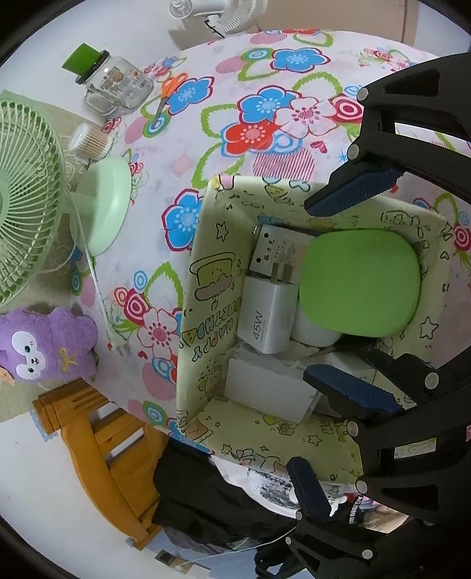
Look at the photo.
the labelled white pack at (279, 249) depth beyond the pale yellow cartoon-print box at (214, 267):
37mm
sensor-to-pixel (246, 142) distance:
212mm
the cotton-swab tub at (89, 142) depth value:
243mm
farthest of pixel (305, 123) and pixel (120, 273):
pixel (120, 273)
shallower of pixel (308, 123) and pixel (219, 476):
pixel (308, 123)
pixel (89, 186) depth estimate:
274mm
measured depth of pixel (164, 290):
259mm
